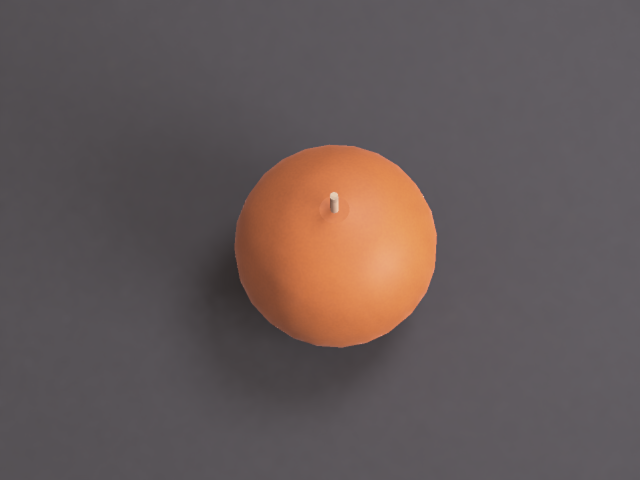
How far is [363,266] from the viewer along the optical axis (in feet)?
2.27

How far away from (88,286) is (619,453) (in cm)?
17.8

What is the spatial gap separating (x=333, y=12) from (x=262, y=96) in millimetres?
39

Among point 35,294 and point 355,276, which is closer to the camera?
point 355,276

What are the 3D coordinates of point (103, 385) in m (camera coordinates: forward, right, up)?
(0.737, -0.069, -0.046)

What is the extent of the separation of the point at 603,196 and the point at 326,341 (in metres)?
0.11

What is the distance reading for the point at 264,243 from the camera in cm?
70.0

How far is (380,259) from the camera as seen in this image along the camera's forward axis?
69.5cm

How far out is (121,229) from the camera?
757 mm

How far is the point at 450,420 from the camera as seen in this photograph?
73.0 centimetres

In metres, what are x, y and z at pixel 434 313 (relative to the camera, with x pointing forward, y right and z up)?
(0.744, 0.037, -0.024)

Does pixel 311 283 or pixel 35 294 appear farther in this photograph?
pixel 35 294

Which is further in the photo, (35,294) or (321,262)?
(35,294)

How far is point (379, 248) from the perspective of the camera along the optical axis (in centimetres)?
69.5

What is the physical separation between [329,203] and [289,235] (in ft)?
0.05

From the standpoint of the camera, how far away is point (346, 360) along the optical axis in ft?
2.42

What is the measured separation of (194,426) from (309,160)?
0.307 ft

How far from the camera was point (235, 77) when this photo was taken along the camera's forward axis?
77.8 cm

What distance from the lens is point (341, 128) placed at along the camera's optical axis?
2.525 feet

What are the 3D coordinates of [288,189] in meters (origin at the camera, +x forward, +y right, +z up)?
(0.702, -0.010, 0.015)

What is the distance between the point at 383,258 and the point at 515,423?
0.248ft
